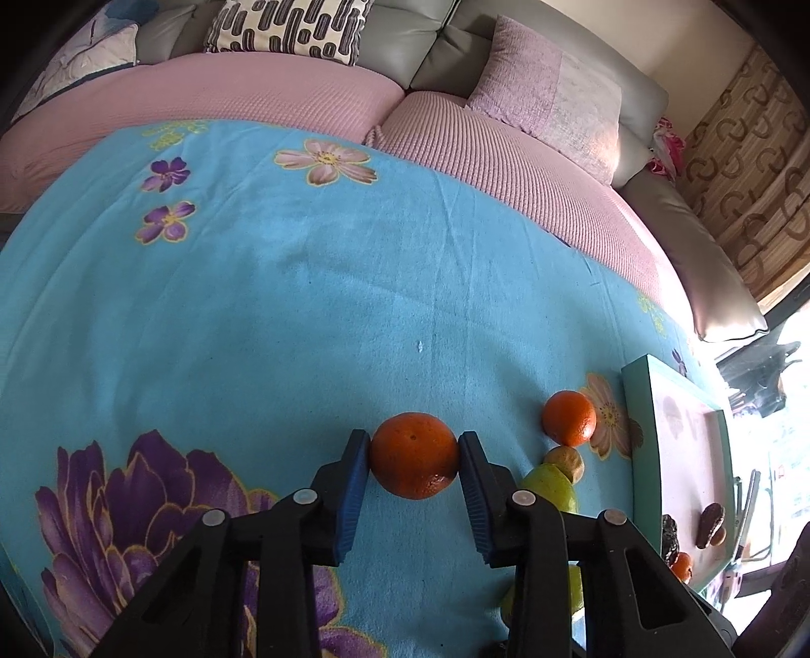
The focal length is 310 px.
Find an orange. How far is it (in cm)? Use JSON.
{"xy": [414, 451], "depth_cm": 10.9}
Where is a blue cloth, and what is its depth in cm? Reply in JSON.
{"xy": [279, 314], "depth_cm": 14.6}
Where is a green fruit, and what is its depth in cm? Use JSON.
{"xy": [547, 481], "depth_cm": 13.4}
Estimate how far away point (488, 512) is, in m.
0.075
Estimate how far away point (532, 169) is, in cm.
38.5
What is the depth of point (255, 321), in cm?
13.9
